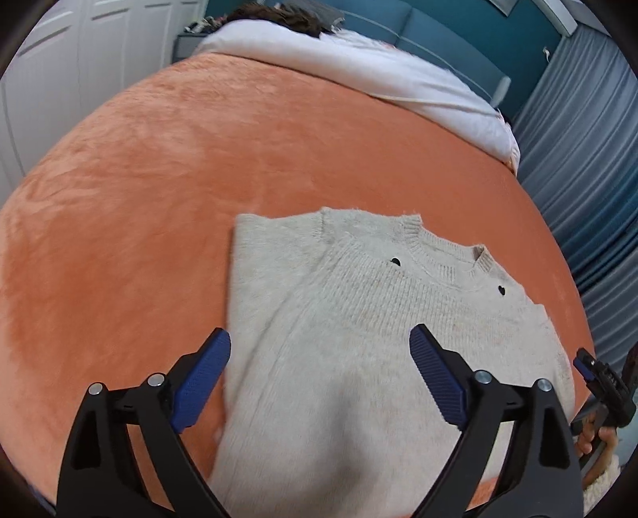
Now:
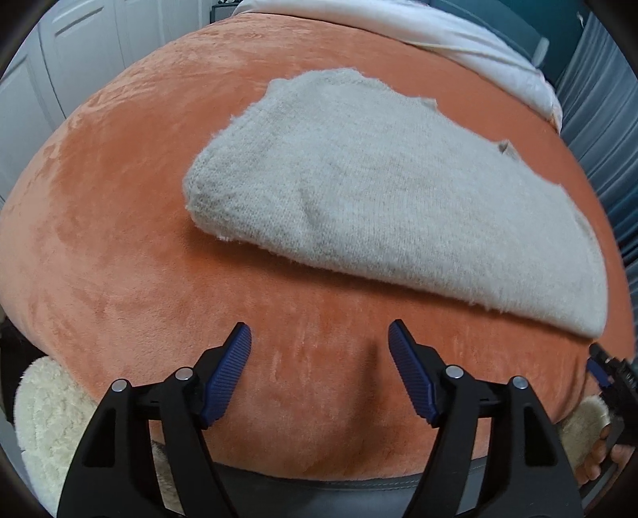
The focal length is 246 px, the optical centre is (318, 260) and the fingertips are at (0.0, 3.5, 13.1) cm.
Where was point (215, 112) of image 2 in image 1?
[175, 265]
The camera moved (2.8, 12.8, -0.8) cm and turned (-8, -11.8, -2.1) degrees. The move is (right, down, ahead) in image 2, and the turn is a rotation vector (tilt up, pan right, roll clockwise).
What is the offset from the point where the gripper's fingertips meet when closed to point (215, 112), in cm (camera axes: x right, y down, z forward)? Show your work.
Same point in image 1: (175, 265)
Lens distortion: too large to triangulate
Estimated depth ≈ 20.2 cm
Right of the camera ≈ -10.6 cm
Down from the camera ≈ -15.2 cm
From the fingertips = (right, down, depth) − fingertips = (-10.6, -15.2, 20.2) − (0.0, 3.5, 13.1) = (-10.6, -18.7, 7.1) cm
Between the fingers? no
